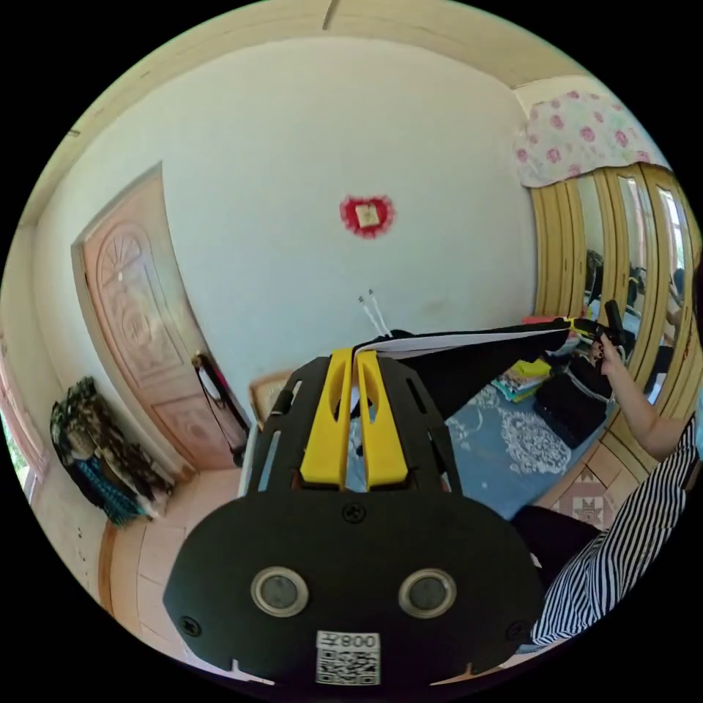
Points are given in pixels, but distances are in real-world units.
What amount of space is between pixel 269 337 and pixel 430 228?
3.486 feet

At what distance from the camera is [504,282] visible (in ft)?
3.970

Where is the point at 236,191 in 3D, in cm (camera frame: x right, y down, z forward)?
(-56.1, -78.7, 68.4)

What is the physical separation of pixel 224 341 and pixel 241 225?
610 millimetres

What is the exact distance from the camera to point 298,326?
105.2 centimetres

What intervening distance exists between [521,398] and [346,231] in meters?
1.333

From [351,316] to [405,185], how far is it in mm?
775

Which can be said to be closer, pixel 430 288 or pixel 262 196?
pixel 262 196

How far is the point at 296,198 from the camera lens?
0.776 m

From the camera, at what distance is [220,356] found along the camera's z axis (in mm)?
1029

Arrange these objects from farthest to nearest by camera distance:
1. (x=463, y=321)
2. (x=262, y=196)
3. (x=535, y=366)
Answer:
(x=463, y=321), (x=535, y=366), (x=262, y=196)

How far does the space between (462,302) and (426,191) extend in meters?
0.706

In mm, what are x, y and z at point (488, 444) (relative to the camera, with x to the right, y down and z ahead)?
(639, 417, 827)

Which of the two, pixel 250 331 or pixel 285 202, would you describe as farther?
pixel 250 331

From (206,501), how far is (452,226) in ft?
9.006

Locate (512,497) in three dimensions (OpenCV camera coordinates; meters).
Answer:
(0.635, 0.561, 0.570)

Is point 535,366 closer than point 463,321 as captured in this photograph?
Yes

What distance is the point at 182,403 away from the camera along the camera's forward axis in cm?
115.5

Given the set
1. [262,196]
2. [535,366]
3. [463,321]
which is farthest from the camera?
[463,321]

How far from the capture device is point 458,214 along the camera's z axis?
37.38 inches

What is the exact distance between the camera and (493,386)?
3.774 ft

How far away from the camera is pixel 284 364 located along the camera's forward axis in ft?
3.690

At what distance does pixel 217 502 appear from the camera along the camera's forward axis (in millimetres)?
1239
